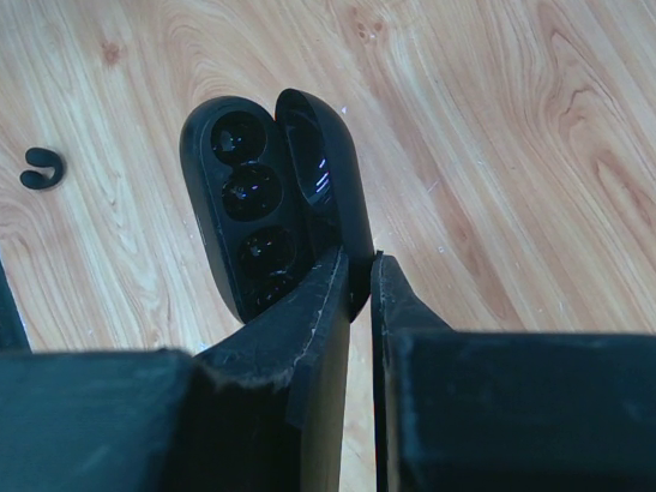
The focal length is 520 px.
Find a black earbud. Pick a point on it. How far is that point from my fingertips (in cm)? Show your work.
Where the fingertips would meet: at (361, 263), depth ≈ 14.9 cm
Black earbud: at (42, 159), depth ≈ 31.9 cm
Ahead = object depth - fingertip depth = 31.9 - 14.9 = 17.0 cm
Right of the fingertips ≈ -20.7 cm
Down from the fingertips ≈ -4.4 cm
Distance = √(ahead² + right² + down²) = √(17.0² + (-20.7)² + (-4.4)²) = 27.1 cm
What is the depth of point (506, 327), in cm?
29.2
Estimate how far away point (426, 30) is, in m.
0.323
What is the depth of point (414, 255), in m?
0.302
